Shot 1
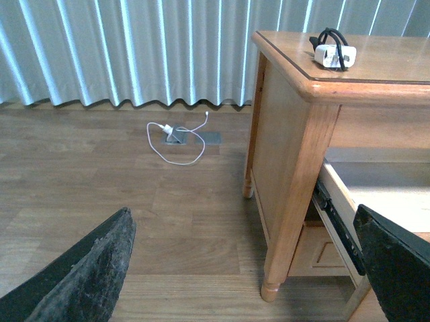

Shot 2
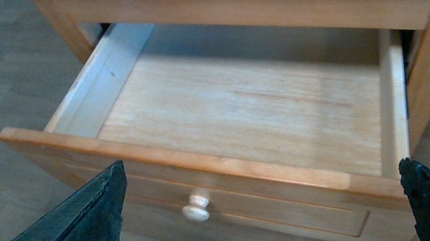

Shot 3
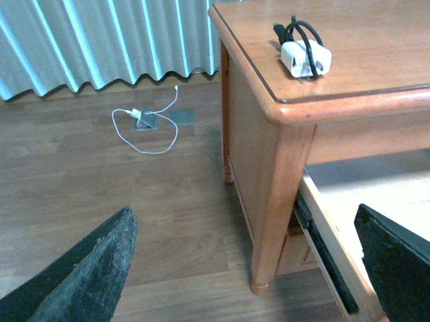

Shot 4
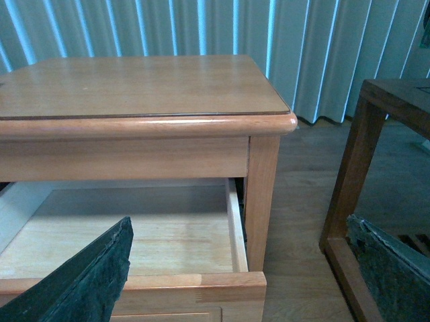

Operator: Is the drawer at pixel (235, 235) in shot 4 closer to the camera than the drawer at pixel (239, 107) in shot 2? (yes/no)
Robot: Yes.
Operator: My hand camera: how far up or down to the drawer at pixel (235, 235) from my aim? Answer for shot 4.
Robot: 0.17 metres down.
